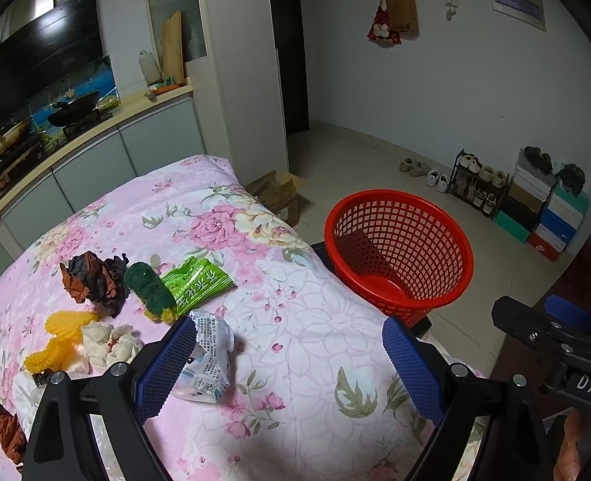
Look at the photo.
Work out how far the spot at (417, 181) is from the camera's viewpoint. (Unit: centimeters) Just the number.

159.6

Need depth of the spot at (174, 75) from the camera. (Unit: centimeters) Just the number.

89.3

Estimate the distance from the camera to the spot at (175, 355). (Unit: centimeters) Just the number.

8.3

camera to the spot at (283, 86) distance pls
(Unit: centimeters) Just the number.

192.1

